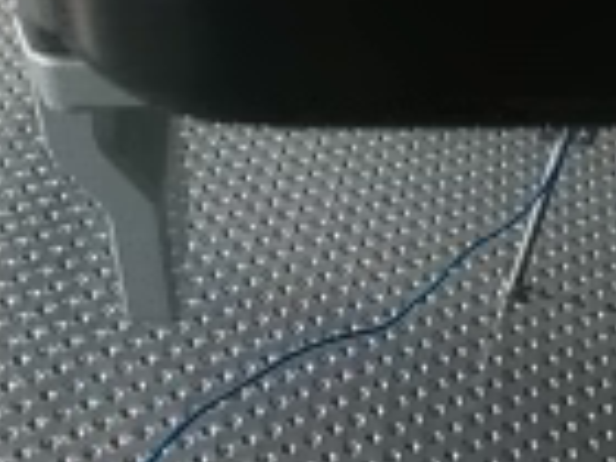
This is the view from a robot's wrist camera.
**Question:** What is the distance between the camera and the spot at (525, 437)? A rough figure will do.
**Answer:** 68 centimeters

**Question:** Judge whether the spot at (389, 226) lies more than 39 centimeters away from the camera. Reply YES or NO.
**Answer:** YES

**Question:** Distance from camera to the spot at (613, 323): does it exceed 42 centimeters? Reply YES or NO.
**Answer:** YES

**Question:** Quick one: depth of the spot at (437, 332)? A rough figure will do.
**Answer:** 73 centimeters

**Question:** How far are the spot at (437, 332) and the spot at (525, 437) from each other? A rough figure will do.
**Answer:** 8 centimeters

